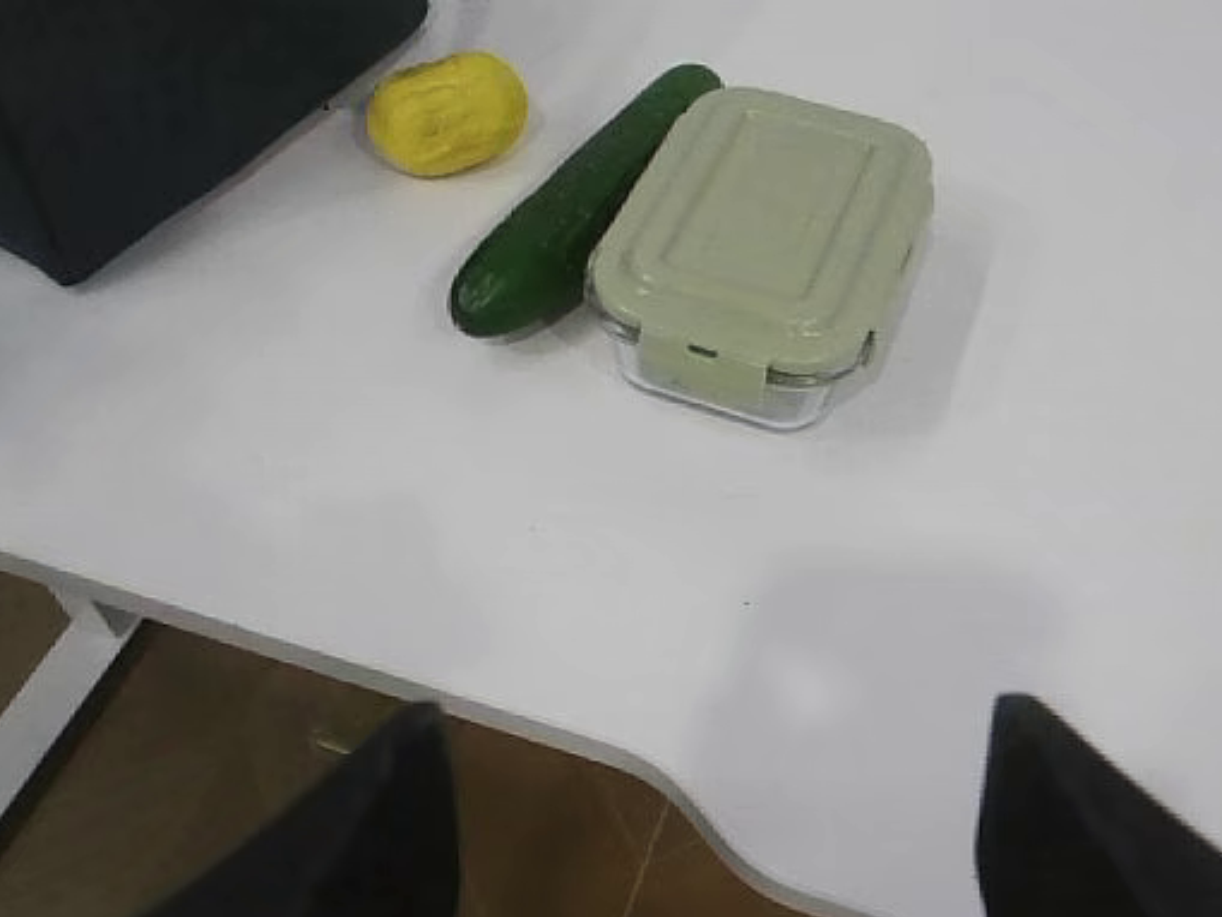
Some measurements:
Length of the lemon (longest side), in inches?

2.7 inches.

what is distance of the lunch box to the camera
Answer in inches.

16.5 inches.

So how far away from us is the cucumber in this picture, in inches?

18.1 inches.

